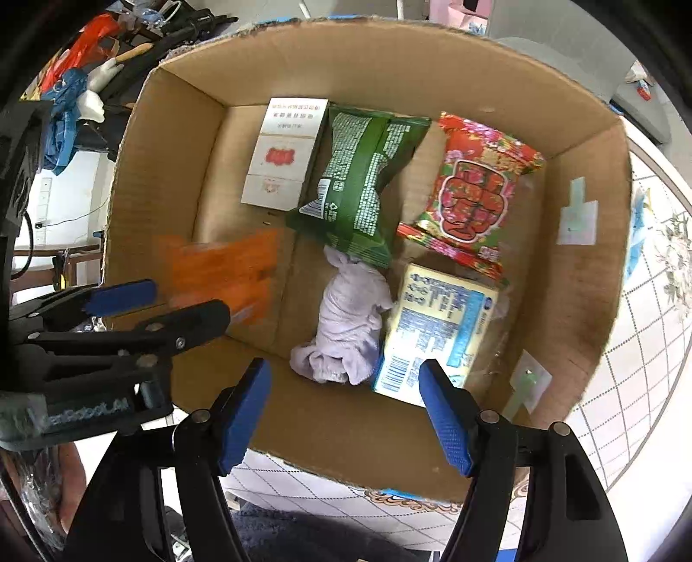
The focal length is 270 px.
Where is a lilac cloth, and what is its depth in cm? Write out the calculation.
Pixel: (344, 352)
Edges: (326, 381), (364, 263)
Apparent size = sqrt((364 - 326)**2 + (381 - 263)**2) = 124 px
Actual size ~ 9.2 cm
Distance = focal length * actual size / apparent size = 270 * 9.2 / 124 = 20.0 cm
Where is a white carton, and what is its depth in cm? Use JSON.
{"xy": [282, 157], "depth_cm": 19.9}
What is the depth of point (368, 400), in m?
0.21
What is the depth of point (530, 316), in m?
0.17
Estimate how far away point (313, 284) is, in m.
0.23
